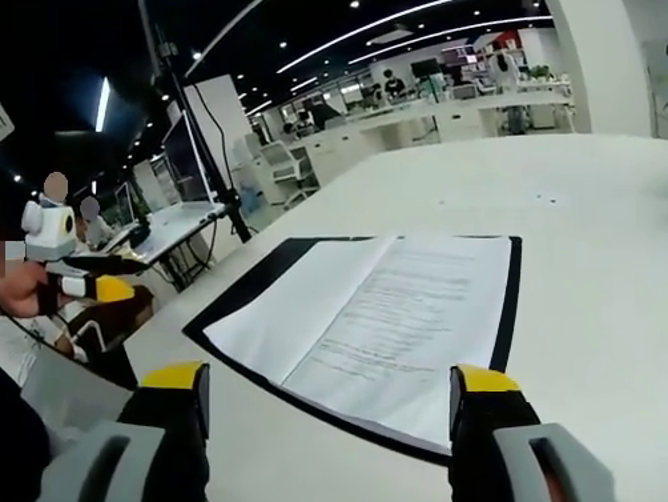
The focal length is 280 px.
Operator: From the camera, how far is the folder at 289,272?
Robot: 19.8 inches
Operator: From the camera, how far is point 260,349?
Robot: 13.1 inches
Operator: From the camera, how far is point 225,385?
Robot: 11.8 inches
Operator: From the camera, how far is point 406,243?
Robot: 16.8 inches
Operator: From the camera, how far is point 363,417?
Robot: 7.9 inches
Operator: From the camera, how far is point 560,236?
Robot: 12.0 inches
